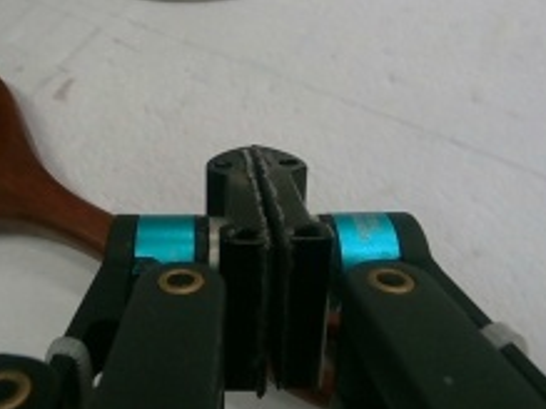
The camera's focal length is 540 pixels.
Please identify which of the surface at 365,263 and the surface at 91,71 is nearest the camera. the surface at 365,263
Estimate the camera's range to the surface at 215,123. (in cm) 16.2 cm
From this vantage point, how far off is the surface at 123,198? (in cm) 15.2 cm
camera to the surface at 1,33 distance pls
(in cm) 19.7 cm
